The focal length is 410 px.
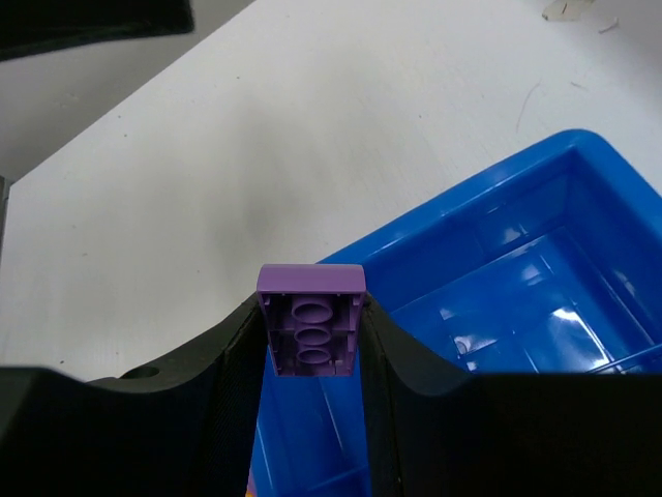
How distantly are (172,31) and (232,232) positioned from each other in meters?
0.239

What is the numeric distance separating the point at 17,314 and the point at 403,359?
52.7cm

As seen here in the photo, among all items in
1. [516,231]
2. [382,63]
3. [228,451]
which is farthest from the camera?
[382,63]

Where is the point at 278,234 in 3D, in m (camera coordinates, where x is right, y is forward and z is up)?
(-0.043, 0.330, 0.016)

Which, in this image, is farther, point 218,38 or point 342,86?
point 218,38

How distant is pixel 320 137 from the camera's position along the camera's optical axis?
0.349 metres

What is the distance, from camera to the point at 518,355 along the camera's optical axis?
0.222 m

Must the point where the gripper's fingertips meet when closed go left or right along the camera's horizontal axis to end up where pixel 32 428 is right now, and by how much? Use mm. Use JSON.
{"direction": "left", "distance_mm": 20}

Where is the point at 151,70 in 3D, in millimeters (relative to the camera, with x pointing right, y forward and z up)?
(-246, 549, 251)

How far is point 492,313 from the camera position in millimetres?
235

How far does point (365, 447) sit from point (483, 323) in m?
0.101

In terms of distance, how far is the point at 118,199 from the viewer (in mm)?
448

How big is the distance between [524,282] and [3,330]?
53.9 cm

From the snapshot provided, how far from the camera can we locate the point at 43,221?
0.503 metres

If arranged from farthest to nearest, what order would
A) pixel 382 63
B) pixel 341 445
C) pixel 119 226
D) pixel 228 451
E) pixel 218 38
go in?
1. pixel 218 38
2. pixel 119 226
3. pixel 382 63
4. pixel 341 445
5. pixel 228 451

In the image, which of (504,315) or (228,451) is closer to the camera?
(228,451)

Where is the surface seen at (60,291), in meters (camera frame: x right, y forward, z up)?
(-0.293, 0.434, -0.040)

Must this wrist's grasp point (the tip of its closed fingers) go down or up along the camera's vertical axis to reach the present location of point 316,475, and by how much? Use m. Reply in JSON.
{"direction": "down", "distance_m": 0.097}

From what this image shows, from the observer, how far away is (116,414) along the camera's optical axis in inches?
1.84

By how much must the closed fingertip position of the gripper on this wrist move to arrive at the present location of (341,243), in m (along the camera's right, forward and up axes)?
(0.014, 0.152, 0.024)

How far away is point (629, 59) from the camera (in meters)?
0.259

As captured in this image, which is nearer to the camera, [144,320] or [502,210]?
[502,210]

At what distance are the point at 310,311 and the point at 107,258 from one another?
0.362 metres

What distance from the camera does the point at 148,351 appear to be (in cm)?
34.7

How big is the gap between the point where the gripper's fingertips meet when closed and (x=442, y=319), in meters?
0.124

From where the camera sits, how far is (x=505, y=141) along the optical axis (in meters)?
0.275

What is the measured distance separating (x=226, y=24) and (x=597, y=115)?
0.417 meters
